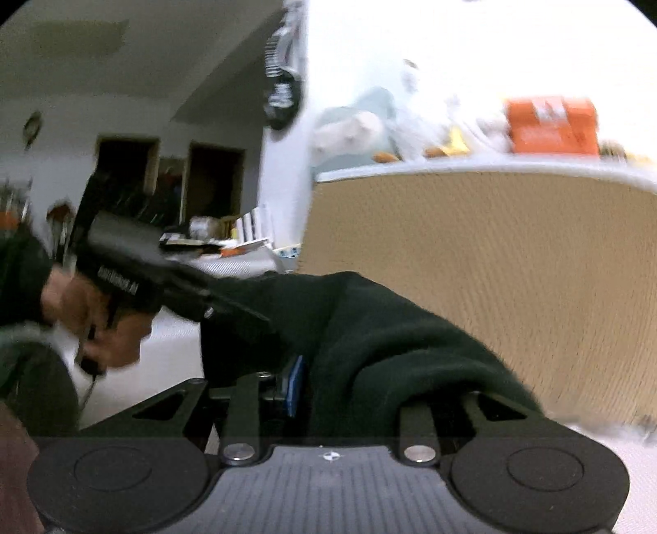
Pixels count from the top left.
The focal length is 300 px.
closer to viewer the spot at pixel x=95, y=307 vs the spot at pixel x=207, y=227 ... The spot at pixel x=95, y=307.
closer to viewer the spot at pixel x=111, y=355 vs the spot at pixel x=152, y=86 ... The spot at pixel x=111, y=355.
closer to viewer the spot at pixel x=352, y=234 vs the spot at pixel x=400, y=214 ... The spot at pixel x=400, y=214.
depth at the spot at pixel x=397, y=271 ... 634 millimetres.
real distance the spot at pixel x=207, y=227 to the spot at pixel x=152, y=86 ... 2671 millimetres.
